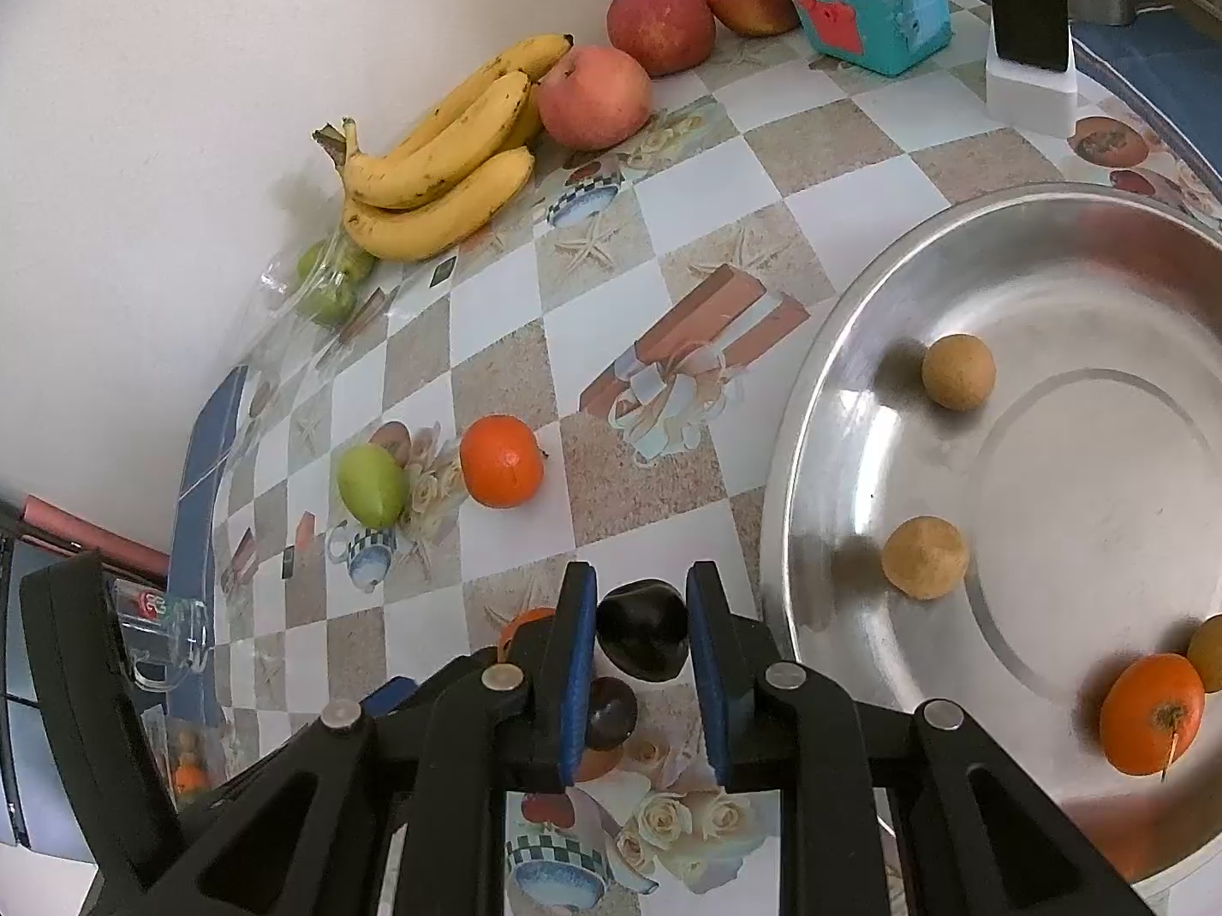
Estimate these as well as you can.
Input: gripper aperture needed for the orange at pixel 501,459, in centimetres? Number only.
Output: 3.5
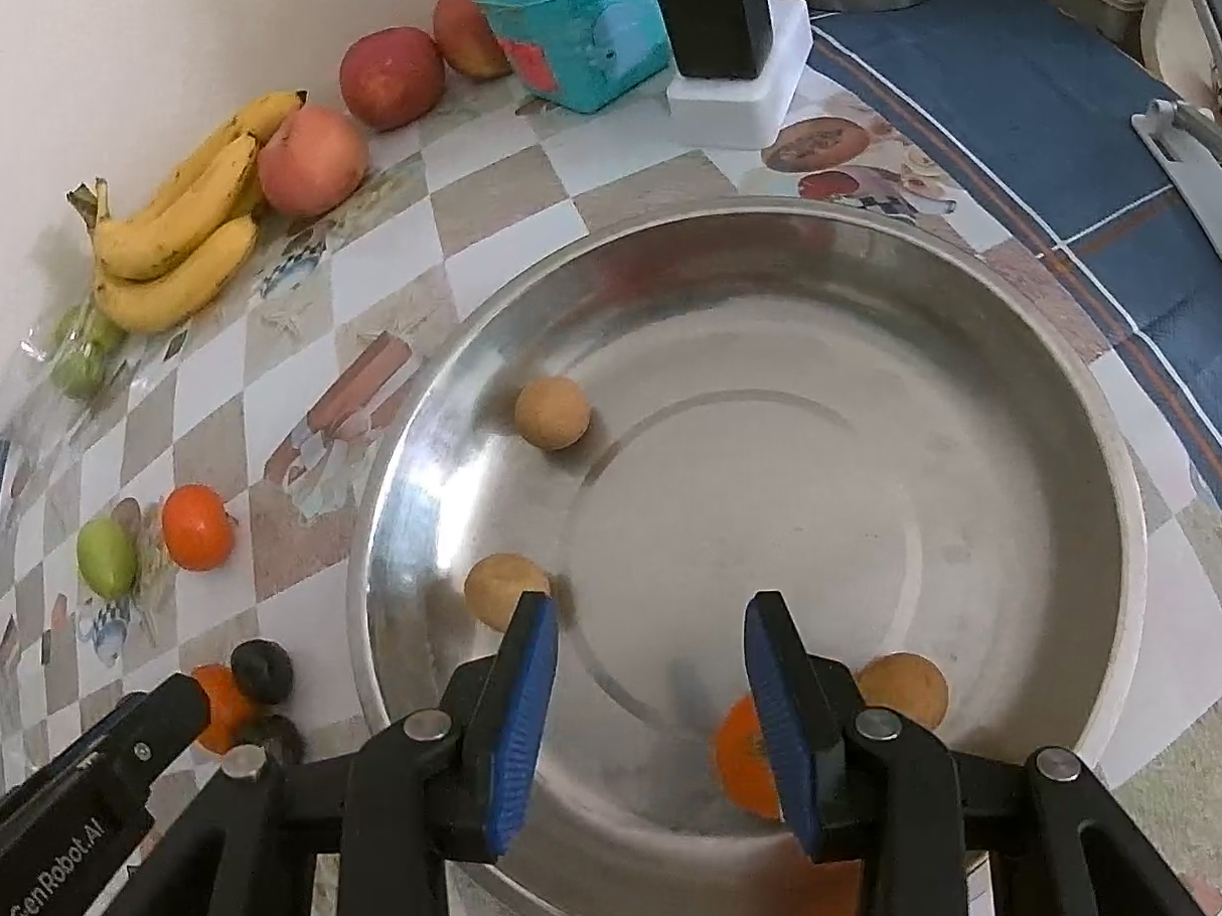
Input: gripper aperture needed for the small brown fruit at pixel 550,411, in centimetres? Number only.
Output: 2.6
